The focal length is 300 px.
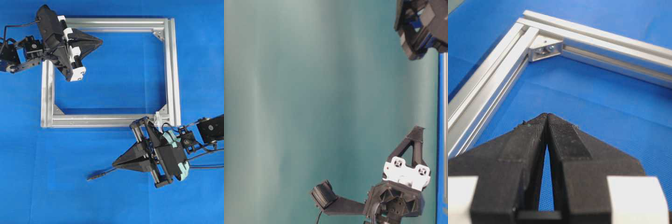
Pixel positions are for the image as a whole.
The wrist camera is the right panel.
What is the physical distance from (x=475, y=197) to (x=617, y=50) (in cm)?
28.8

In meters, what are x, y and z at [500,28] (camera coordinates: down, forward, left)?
(-0.111, 0.390, 0.078)

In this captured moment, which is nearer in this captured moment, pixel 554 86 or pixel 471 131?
pixel 471 131

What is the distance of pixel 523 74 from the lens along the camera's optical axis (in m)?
0.332

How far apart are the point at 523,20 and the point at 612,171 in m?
0.325

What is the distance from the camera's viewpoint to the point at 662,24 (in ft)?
1.394

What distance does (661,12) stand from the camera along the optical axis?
0.448 metres

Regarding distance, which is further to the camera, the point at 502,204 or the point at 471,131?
the point at 471,131

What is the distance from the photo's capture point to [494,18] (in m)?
0.404

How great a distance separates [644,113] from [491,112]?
0.154m

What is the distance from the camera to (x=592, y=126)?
0.952 feet

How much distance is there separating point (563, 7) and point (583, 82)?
162mm

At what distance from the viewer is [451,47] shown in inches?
13.96

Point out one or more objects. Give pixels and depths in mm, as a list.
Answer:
- corner bracket [546, 49]: 346 mm

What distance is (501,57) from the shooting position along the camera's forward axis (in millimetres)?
324

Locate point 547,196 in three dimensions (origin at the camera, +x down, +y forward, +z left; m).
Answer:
(0.067, 0.237, 0.010)

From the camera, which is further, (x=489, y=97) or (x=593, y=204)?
(x=489, y=97)

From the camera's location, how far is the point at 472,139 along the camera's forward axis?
0.259m
